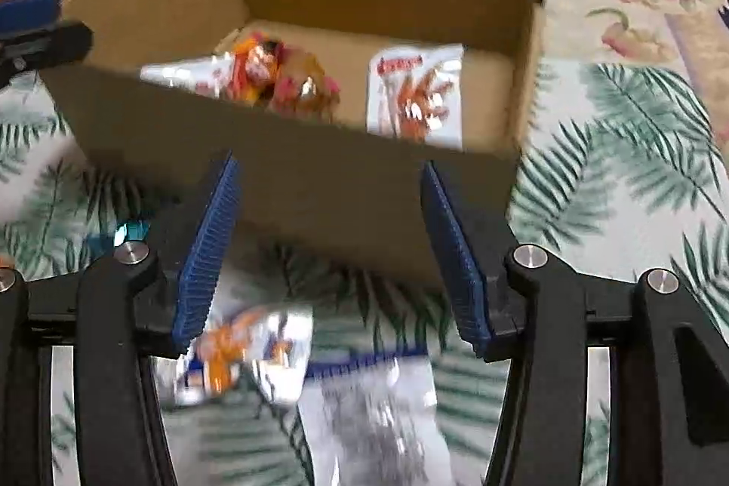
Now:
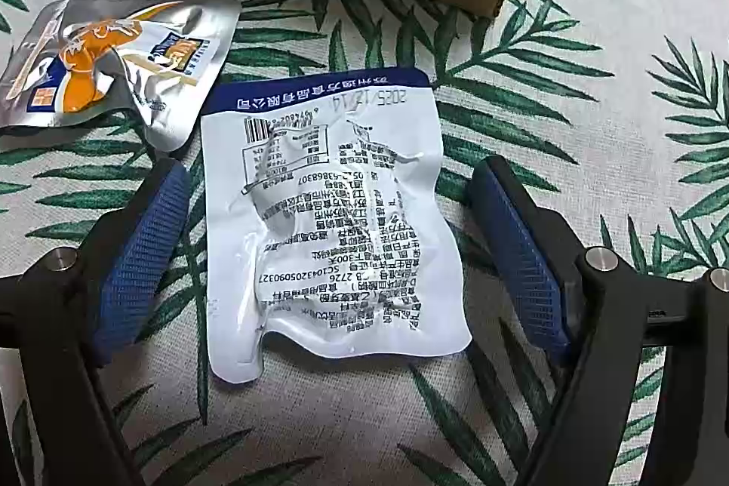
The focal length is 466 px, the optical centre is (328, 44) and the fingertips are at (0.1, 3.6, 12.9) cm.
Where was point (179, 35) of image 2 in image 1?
[276, 338]
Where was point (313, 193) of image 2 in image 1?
[368, 430]
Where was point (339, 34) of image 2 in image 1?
[378, 328]
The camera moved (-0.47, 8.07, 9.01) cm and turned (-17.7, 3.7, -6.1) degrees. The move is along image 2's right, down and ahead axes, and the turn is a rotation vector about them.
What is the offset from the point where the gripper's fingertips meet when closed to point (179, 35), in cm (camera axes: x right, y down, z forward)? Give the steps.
In image 1: (276, 338)
Lens distortion: too large to triangulate
Depth by eye ≈ 14.4 cm
Right of the camera ≈ -4.8 cm
Down from the camera ≈ -0.3 cm
Offset = (right, down, depth) - fingertips = (-4.8, -0.3, 14.4) - (0.1, 3.6, 12.9) = (-4.9, -3.9, 1.5) cm
Is that point where the fingertips would close? no
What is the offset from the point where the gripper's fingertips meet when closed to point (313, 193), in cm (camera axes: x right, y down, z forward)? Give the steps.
In image 1: (368, 430)
Lens distortion: too large to triangulate
Depth by eye ≈ 10.7 cm
Right of the camera ≈ -0.4 cm
Down from the camera ≈ 3.6 cm
Offset = (right, down, depth) - fingertips = (-0.4, 3.6, 10.7) - (0.1, 3.6, 12.9) = (-0.5, 0.0, -2.2) cm
Is that point where the fingertips would close? yes
